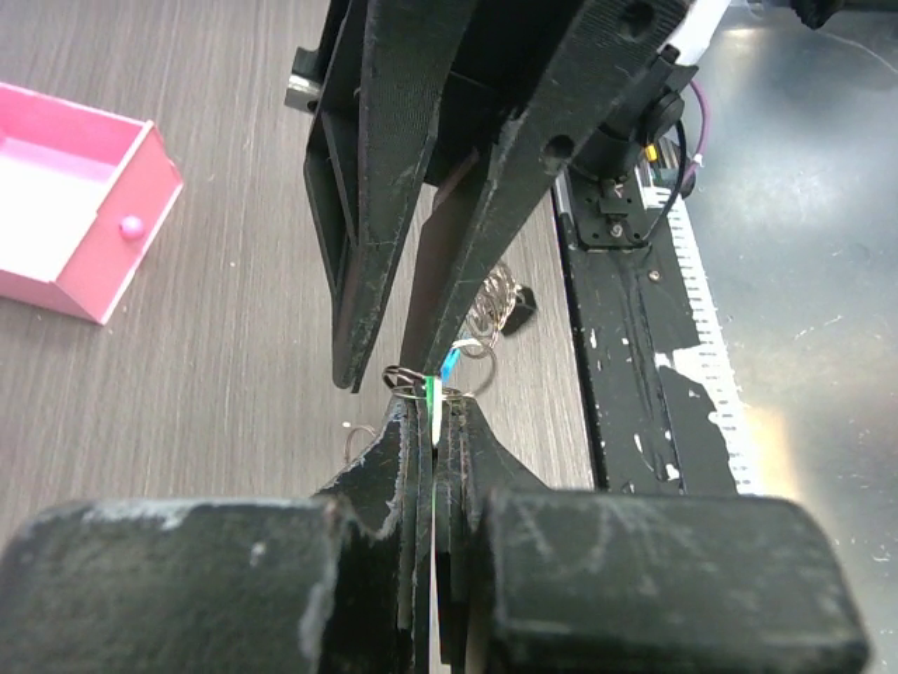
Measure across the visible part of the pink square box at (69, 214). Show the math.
Actual span: about 16.0 cm
Endpoints: (46, 306), (97, 109)
Apparent span = sqrt((97 - 46)^2 + (306 - 109)^2) = 203 px
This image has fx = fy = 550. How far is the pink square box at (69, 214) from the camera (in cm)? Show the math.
Distance from the camera = focal length * actual span / apparent span = 550 * 16.0 / 203 = 43.3 cm
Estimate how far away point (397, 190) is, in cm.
13.2
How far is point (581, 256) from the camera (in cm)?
50.6
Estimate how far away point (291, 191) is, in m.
0.50
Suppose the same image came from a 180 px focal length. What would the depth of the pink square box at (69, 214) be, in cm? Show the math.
Distance from the camera = focal length * actual span / apparent span = 180 * 16.0 / 203 = 14.2 cm
